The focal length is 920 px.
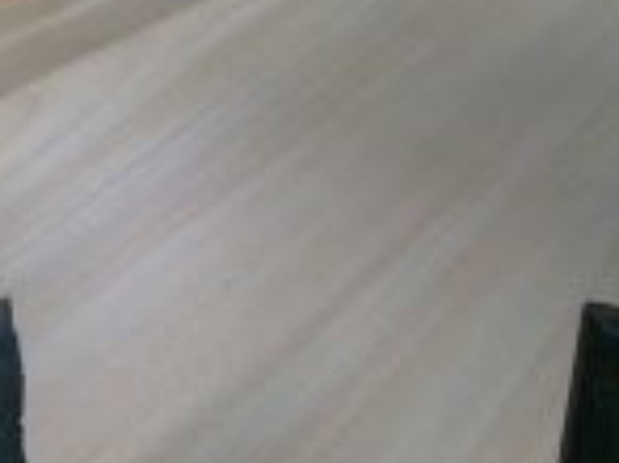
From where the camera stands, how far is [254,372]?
0.194 metres

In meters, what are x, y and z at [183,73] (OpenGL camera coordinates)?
(-0.034, 0.041, -0.244)

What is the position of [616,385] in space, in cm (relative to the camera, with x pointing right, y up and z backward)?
(3.1, -1.6, -9.5)

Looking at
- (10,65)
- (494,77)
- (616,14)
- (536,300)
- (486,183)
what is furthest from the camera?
(616,14)

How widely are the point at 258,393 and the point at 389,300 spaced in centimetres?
4.6

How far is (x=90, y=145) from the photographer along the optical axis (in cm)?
21.5

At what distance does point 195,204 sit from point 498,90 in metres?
0.121

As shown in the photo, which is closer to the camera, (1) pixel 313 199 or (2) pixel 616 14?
(1) pixel 313 199

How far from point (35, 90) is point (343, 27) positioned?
0.103 meters

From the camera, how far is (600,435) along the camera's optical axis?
9.7 cm

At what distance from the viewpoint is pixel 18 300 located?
0.596 feet

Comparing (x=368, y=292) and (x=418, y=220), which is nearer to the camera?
(x=368, y=292)

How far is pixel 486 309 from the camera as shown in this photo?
0.233 metres

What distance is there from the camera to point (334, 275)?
0.724 feet

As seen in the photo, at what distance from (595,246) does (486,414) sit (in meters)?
0.077

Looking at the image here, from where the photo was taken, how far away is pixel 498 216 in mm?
258

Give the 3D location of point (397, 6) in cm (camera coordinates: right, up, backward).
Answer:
(2.7, 7.1, -30.3)

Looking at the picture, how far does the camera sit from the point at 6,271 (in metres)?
0.185

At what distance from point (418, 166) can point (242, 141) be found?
0.052 meters

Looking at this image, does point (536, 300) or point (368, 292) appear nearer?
point (368, 292)

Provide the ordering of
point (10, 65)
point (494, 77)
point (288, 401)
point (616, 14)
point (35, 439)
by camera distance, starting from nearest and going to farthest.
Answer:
point (35, 439), point (288, 401), point (10, 65), point (494, 77), point (616, 14)

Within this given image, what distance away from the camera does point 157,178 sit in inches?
8.56

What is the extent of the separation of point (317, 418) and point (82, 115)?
9.3 centimetres
